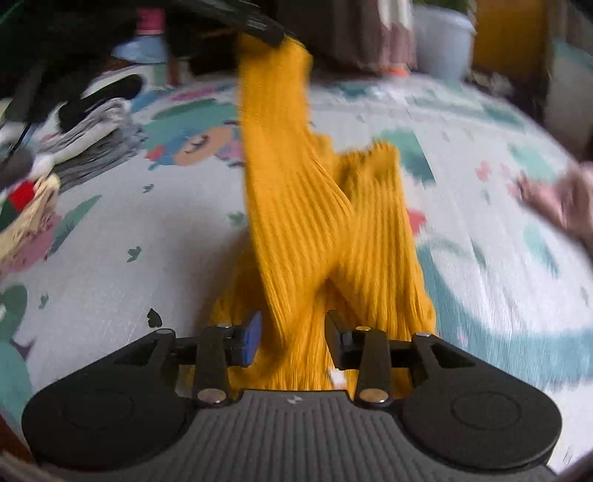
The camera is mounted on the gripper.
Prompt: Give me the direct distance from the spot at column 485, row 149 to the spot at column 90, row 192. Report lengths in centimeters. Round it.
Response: about 80 centimeters

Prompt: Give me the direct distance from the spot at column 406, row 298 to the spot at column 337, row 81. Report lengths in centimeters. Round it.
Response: about 85 centimeters

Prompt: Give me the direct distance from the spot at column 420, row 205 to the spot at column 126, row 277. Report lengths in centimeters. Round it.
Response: about 36 centimeters

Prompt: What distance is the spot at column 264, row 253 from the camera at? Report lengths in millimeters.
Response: about 160 millimeters

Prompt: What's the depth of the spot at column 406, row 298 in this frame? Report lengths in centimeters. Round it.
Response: about 19 centimeters

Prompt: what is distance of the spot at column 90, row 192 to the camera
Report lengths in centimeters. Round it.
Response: about 41 centimeters

